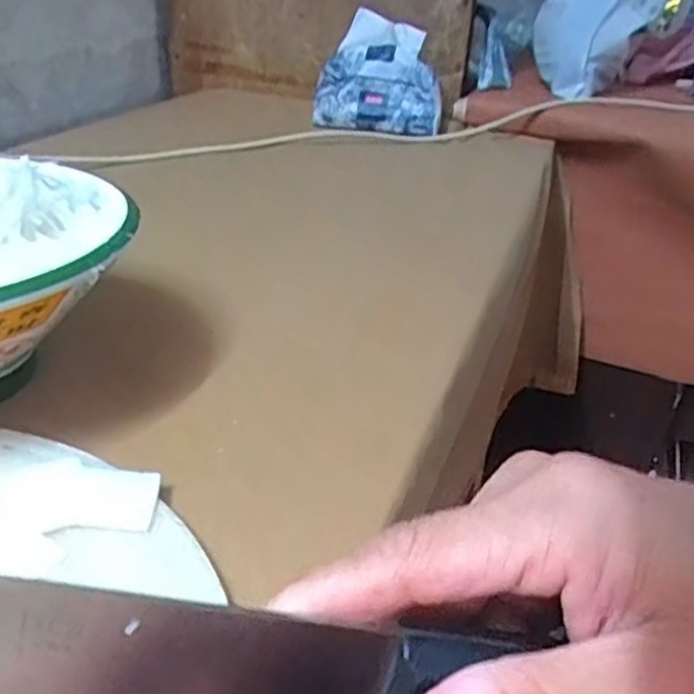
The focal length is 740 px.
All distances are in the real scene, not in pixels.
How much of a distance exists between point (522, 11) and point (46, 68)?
1092 millimetres

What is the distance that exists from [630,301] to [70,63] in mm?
921

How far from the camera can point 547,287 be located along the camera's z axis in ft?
3.672

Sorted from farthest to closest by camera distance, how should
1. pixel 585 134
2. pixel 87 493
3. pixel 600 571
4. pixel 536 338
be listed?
pixel 536 338, pixel 585 134, pixel 87 493, pixel 600 571

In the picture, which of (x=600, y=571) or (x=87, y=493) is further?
(x=87, y=493)

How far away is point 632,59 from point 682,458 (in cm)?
67.2

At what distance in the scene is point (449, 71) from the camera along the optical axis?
1135mm

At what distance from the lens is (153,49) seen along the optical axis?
4.194ft

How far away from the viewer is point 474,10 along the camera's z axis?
3.487 feet

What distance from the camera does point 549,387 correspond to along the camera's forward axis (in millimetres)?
1224

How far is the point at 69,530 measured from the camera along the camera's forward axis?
322mm

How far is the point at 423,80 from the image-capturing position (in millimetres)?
1045

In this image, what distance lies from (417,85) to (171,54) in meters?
0.490

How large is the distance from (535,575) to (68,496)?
25.1 centimetres

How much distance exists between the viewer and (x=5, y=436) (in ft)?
1.242

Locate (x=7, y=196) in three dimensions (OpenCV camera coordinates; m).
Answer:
(-0.171, -0.076, 0.373)

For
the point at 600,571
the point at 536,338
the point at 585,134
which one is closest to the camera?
the point at 600,571

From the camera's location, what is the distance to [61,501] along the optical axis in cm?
33.4

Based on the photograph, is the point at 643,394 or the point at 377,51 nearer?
the point at 377,51

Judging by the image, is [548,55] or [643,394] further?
[643,394]

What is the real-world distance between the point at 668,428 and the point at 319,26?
871 mm

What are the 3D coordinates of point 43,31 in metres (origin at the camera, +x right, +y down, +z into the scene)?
(-0.422, -0.438, 1.030)

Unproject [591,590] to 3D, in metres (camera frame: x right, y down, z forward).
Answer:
(0.049, 0.049, 0.148)
